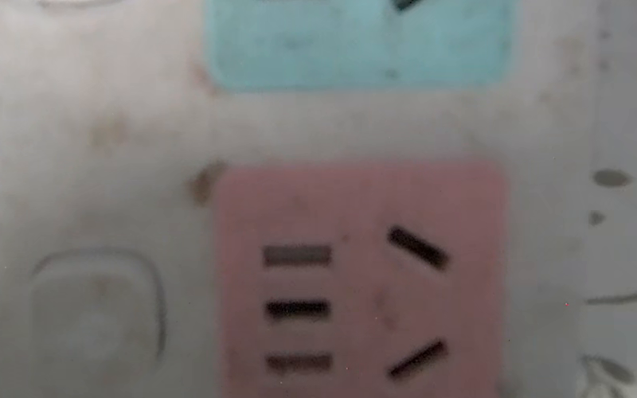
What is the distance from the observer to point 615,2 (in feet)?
0.30

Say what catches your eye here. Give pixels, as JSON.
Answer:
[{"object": "white power strip", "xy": [123, 135]}]

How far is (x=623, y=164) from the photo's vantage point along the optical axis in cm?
10.2

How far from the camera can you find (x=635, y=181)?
10.4 centimetres

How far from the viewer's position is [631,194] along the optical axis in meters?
0.10
